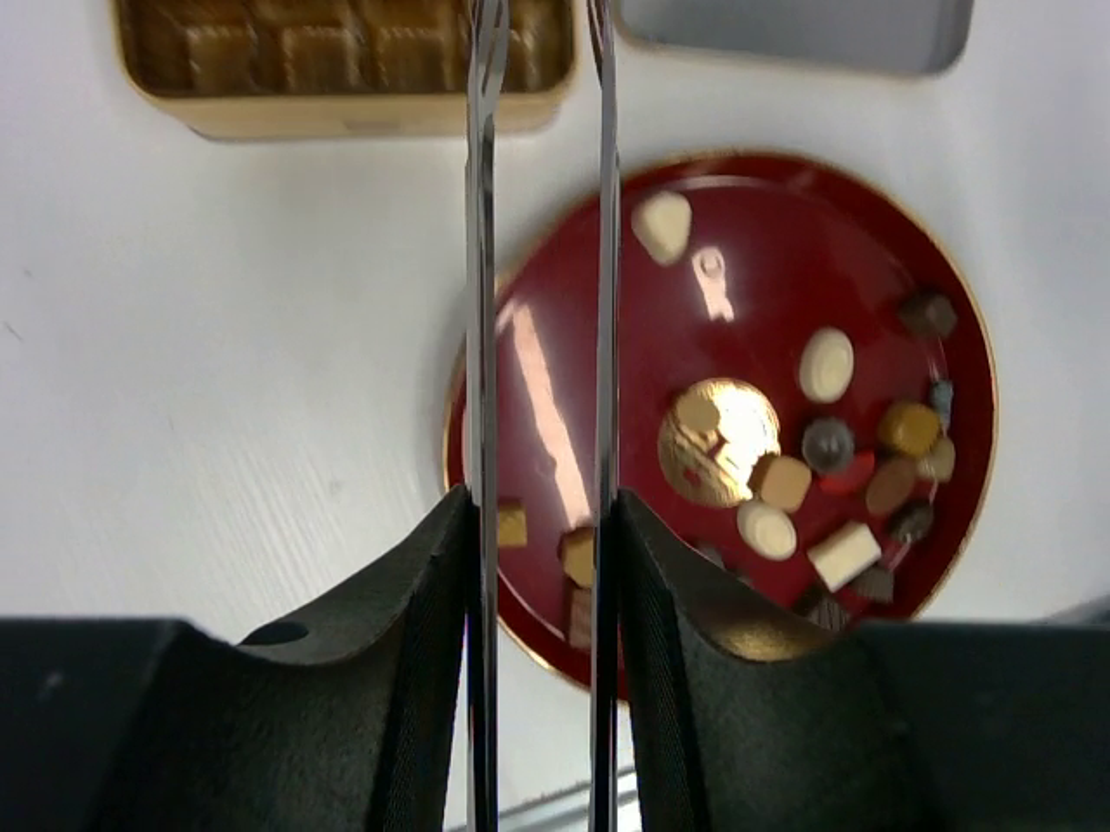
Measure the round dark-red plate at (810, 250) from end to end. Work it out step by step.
Physical size ≈ 23.5 cm
Edges: (807, 160), (807, 586)
Apparent size = 586 − 160 = 426 px
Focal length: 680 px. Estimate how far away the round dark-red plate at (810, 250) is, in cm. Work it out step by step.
Distance = focal length × physical size / apparent size = 680 × 23.5 / 426 = 37.5 cm
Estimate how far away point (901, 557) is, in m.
0.400
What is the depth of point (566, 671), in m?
0.360
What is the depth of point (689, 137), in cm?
34.8
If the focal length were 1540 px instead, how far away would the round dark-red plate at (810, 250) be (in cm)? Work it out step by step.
Distance = focal length × physical size / apparent size = 1540 × 23.5 / 426 = 85.0 cm
